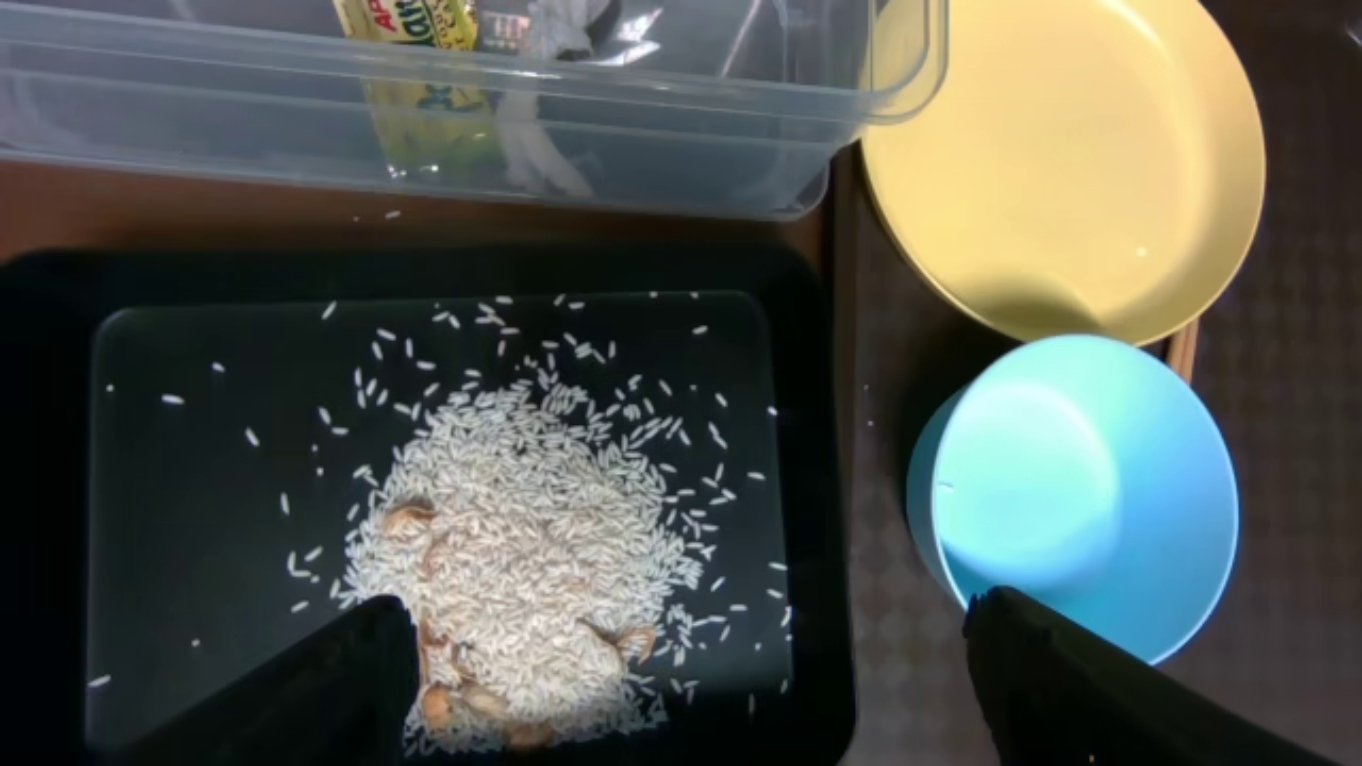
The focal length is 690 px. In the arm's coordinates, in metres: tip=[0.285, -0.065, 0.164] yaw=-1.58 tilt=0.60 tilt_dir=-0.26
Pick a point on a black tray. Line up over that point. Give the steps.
Black tray: pixel (88, 435)
Going straight down, the gripper lands at: (608, 528)
Error right in the picture ≈ -0.182 m
Error up in the picture ≈ 0.031 m
Picture right, in the arm's axes = (cos(yaw), sin(yaw)) = (cos(-1.58), sin(-1.58)) = (-0.009, -1.000)
Picture up, in the arm's axes = (-sin(yaw), cos(yaw)) = (1.000, -0.009)
Move = error right · picture right + error up · picture up = -0.182 · (-0.009, -1.000) + 0.031 · (1.000, -0.009) = (0.033, 0.182) m
Target = tip + move = (0.285, -0.065) + (0.033, 0.182) = (0.318, 0.117) m
Length of the move = √(0.033² + 0.182²) = 0.185 m
Lined up already (within 0.02 m)? 0.185 ≥ 0.02, so no
